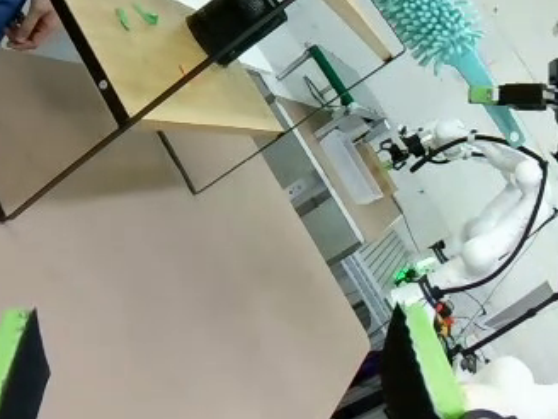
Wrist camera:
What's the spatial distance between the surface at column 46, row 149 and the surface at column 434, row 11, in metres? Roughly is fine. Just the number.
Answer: 0.50
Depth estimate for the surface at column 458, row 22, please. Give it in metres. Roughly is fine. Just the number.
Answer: 0.73
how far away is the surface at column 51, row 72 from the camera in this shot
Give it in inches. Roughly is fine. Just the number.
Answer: 29
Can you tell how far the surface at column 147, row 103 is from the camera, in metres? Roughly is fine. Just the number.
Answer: 0.49
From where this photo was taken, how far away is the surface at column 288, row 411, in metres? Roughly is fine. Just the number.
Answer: 0.78
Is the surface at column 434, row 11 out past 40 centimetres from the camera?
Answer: Yes
